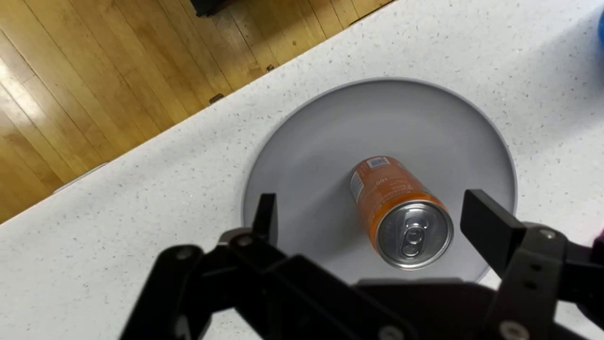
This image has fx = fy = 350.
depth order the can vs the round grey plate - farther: the round grey plate
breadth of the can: 0.054 metres
